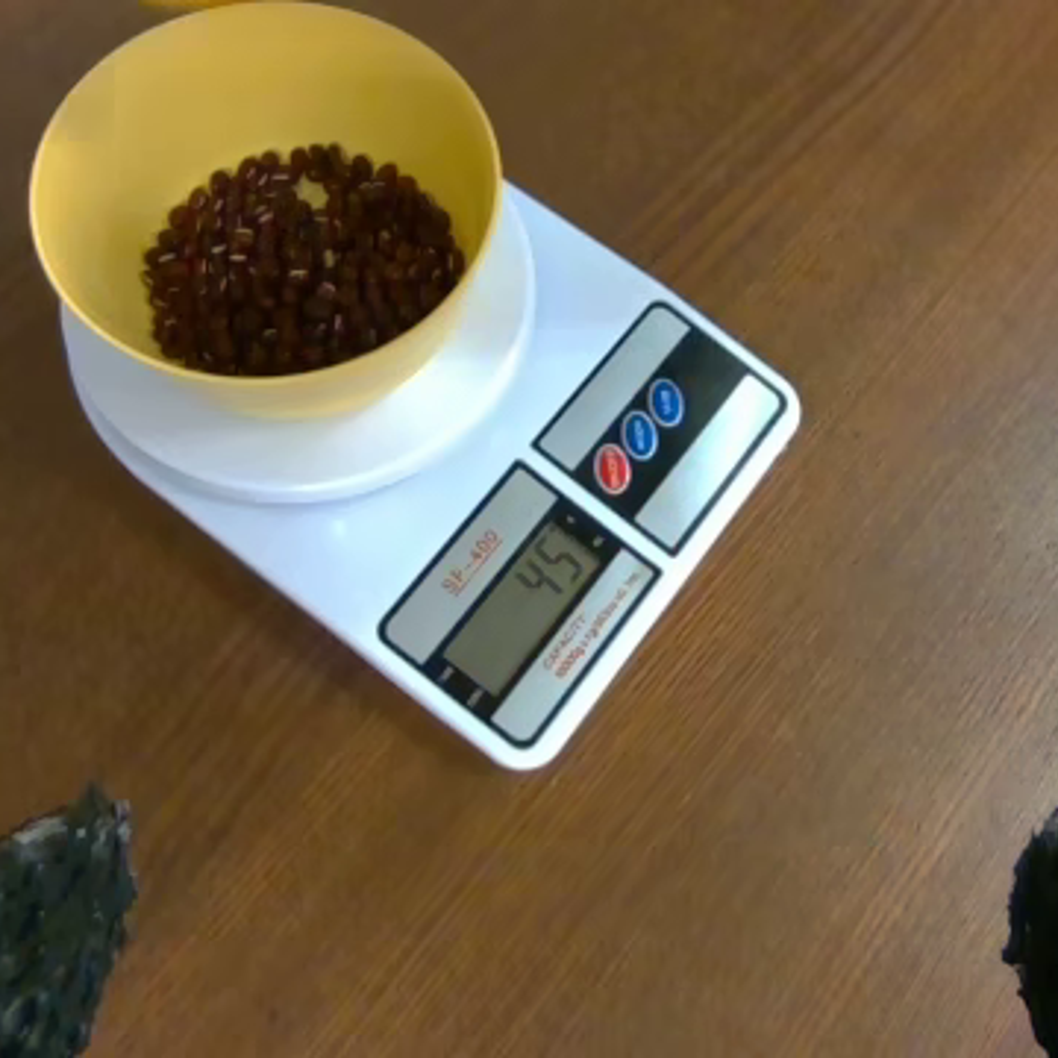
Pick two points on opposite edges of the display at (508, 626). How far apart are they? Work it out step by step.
Real size ≈ 5.1 cm
Opposite edges: (471, 675), (575, 540)
Apparent size = √((575 - 471)² + (675 - 540)²) = 170 px
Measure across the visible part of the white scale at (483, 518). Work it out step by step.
Real size ≈ 15.2 cm
Opposite edges: (271, 584), (552, 214)
Apparent size = √((552 - 271)² + (584 - 214)²) = 465 px
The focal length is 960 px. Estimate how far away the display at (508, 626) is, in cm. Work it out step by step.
Depth = focal length × real size / apparent size = 960 × 5.1 / 170 = 28.8 cm
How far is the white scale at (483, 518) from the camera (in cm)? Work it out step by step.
Depth = focal length × real size / apparent size = 960 × 15.2 / 465 = 31.4 cm
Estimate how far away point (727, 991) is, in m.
0.268
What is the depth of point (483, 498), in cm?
28.9
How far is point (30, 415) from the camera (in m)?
0.313
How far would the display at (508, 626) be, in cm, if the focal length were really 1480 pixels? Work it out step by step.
Depth = focal length × real size / apparent size = 1480 × 5.1 / 170 = 44.4 cm
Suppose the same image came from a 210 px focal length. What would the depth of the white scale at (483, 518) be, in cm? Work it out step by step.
Depth = focal length × real size / apparent size = 210 × 15.2 / 465 = 6.9 cm
